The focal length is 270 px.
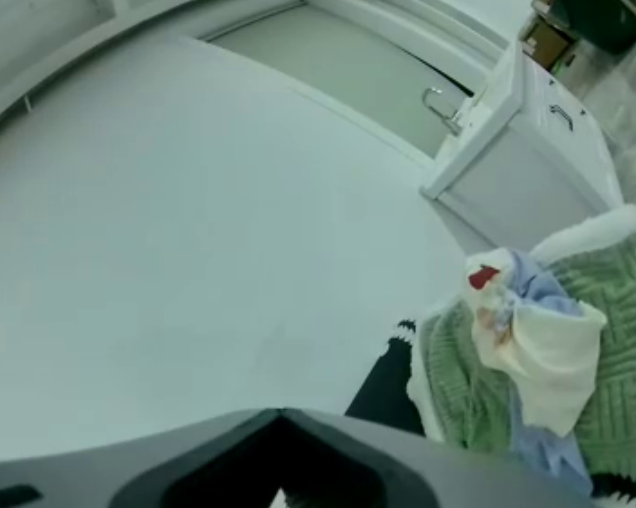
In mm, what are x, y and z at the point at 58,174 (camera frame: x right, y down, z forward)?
(-1007, -340, 787)

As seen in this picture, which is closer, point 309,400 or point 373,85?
point 309,400

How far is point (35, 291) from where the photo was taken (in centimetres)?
59.6

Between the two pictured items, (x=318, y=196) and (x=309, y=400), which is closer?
(x=309, y=400)

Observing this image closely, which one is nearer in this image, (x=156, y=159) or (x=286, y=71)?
(x=156, y=159)

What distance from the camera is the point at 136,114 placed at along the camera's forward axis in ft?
3.128

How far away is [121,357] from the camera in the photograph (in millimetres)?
581

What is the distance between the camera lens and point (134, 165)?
0.839m

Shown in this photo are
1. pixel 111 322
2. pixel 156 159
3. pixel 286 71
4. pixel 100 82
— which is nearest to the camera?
pixel 111 322

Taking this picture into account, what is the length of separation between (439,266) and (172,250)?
2.626 feet

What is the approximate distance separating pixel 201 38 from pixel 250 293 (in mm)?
1736

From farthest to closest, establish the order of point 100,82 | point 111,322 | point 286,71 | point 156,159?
1. point 286,71
2. point 100,82
3. point 156,159
4. point 111,322

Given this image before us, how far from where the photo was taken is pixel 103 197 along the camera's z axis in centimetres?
76.9

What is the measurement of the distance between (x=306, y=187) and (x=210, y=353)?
57.8cm

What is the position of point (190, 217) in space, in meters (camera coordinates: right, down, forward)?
(-0.387, -0.116, 0.778)

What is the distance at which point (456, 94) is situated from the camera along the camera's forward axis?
5.394ft

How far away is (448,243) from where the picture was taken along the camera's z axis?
854 mm

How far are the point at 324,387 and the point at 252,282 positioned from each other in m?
0.333

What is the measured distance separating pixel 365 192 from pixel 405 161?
23.0 cm

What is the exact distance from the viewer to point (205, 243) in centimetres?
75.0

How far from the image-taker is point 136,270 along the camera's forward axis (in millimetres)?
684

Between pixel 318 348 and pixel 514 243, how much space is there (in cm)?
78.0

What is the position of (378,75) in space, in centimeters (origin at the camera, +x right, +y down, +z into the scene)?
(40.5, -113.8, 159.7)
